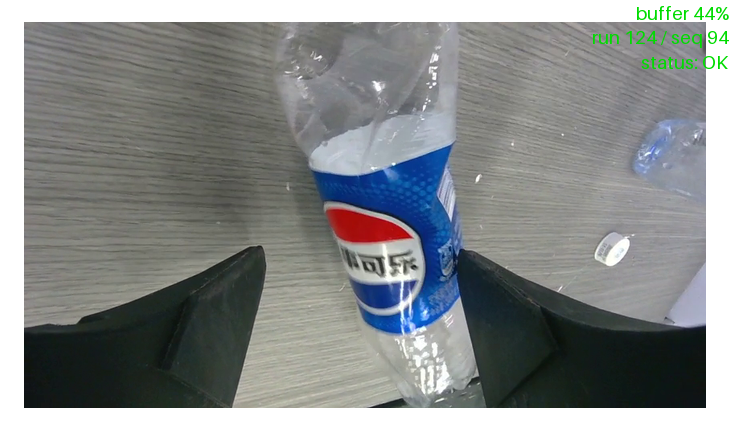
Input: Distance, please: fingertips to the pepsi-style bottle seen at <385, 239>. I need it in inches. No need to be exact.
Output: 1
